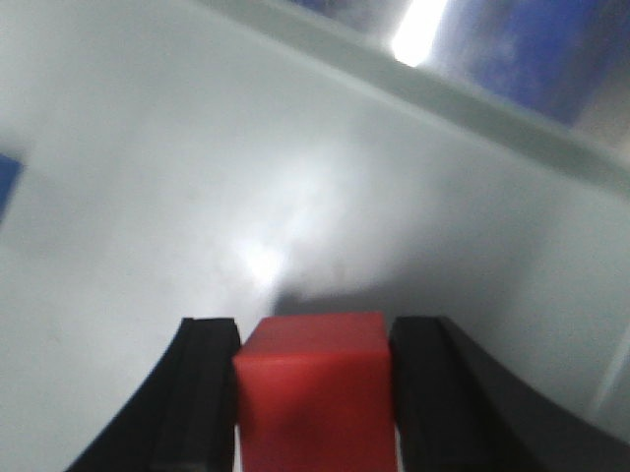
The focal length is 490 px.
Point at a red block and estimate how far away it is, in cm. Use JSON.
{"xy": [313, 373], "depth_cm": 9.9}
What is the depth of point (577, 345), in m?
0.18
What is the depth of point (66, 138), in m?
0.20
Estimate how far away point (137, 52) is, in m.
0.20
